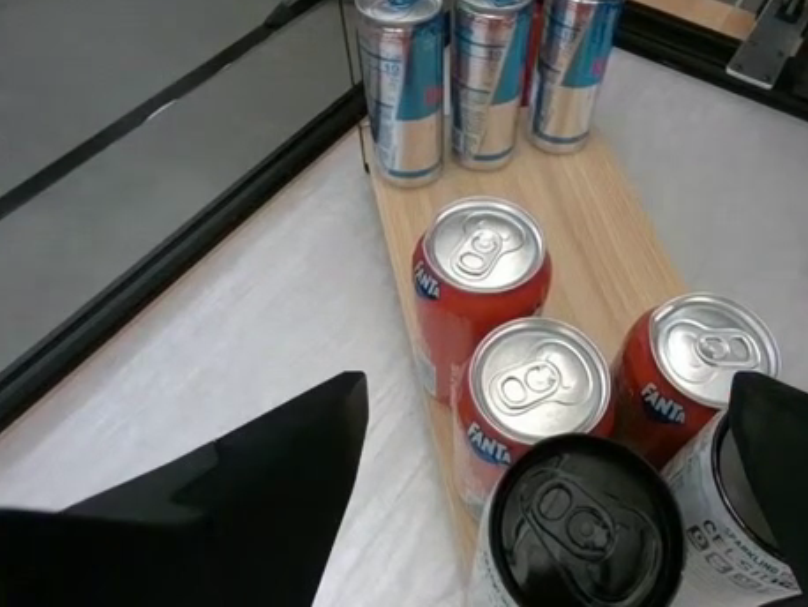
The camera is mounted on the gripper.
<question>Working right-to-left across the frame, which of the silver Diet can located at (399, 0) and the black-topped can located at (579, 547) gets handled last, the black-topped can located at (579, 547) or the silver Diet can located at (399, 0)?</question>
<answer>the silver Diet can</answer>
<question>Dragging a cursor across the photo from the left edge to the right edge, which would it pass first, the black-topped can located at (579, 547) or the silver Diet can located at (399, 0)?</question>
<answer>the silver Diet can</answer>
